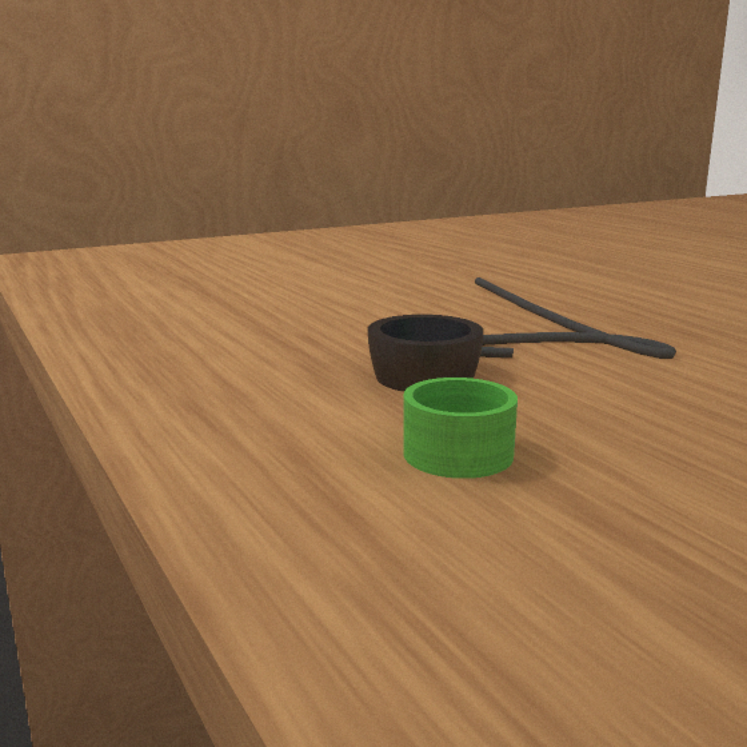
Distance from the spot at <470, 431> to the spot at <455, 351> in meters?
0.072

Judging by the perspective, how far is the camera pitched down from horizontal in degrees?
19

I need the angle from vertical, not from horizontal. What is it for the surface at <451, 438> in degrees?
0

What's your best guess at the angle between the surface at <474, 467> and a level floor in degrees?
89

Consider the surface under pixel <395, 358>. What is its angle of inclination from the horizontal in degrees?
83

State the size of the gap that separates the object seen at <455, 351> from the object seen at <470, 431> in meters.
0.035

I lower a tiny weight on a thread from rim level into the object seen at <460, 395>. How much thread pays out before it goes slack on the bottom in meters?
0.016

